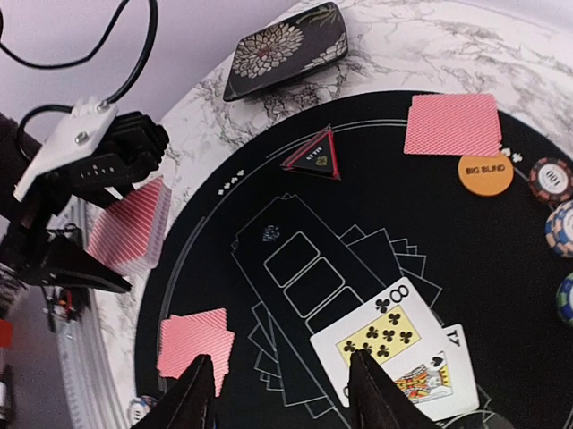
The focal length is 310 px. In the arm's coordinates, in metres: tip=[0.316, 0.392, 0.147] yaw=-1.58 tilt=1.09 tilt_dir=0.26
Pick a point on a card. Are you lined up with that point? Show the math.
Card: at (395, 325)
Spot straight below the gripper: (365, 374)
Gap right in the picture ~ 0.025 m
Gap up in the picture ~ 0.033 m
Picture right, in the arm's axes = (cos(yaw), sin(yaw)) = (cos(-1.58), sin(-1.58)) = (-0.009, -1.000)
Picture up, in the arm's axes = (-sin(yaw), cos(yaw)) = (1.000, -0.009)
Move = gap right * picture right + gap up * picture up = 0.025 * (-0.009, -1.000) + 0.033 * (1.000, -0.009) = (0.033, -0.025) m
Target = tip + move = (0.316, 0.392) + (0.033, -0.025) = (0.349, 0.367) m
Length of the move = sqrt(0.033**2 + (-0.025)**2) = 0.041 m
Lined up (within 0.02 m)? 0.041 >= 0.02, so no
